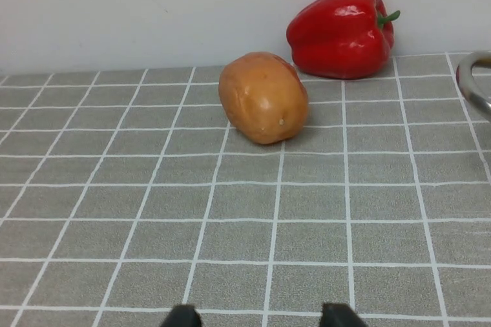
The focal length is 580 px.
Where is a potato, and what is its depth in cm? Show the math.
Pixel: (263, 95)
Opposite edges: (227, 116), (299, 80)
Apparent size = √((299 - 227)² + (116 - 80)²) = 80 px
Real size ≈ 6.0 cm
Distance = focal length · real size / apparent size = 580 · 6.0 / 80 = 43.5 cm
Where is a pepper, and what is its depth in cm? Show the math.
Pixel: (340, 30)
Opposite edges: (291, 21), (393, 39)
Apparent size = √((393 - 291)² + (39 - 21)²) = 104 px
Real size ≈ 8.9 cm
Distance = focal length · real size / apparent size = 580 · 8.9 / 104 = 49.6 cm
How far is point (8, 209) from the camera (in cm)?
40.4
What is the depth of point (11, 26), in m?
0.556
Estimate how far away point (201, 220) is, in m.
0.378
